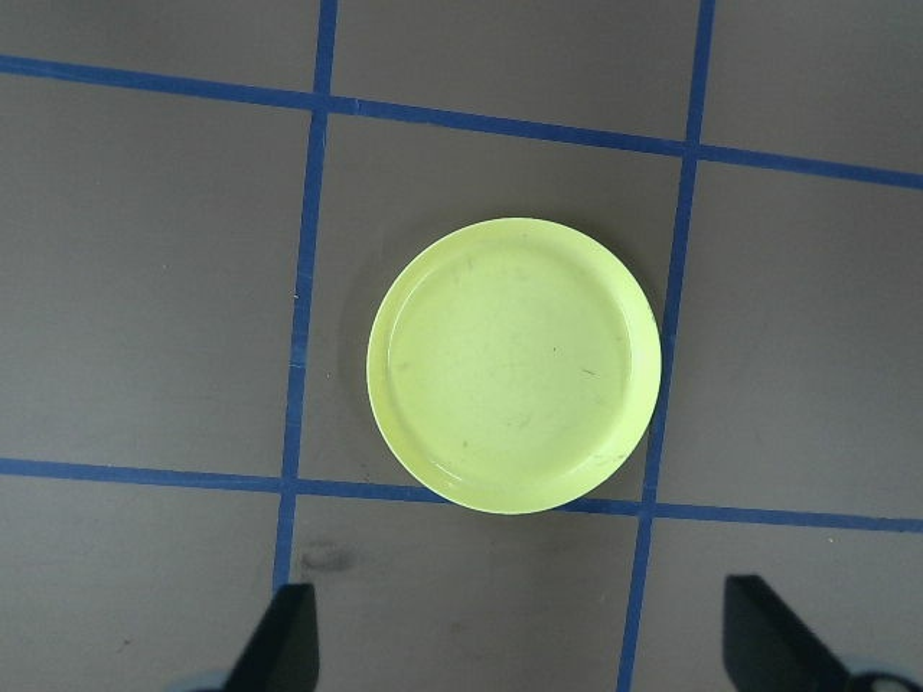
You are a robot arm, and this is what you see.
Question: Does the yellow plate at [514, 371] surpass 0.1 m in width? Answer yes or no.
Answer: yes

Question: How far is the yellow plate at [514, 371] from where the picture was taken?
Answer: Its depth is about 0.429 m.

